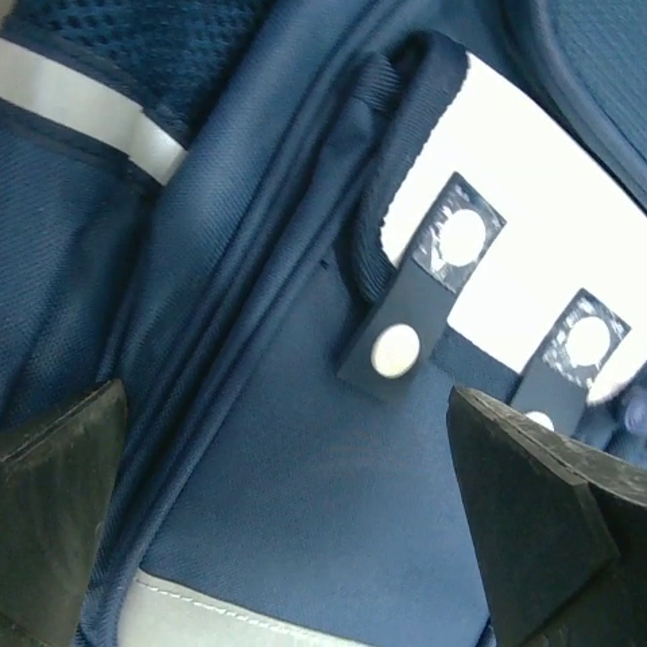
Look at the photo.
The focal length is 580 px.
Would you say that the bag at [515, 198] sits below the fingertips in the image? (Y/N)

N.

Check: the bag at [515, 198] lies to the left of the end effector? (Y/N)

N.

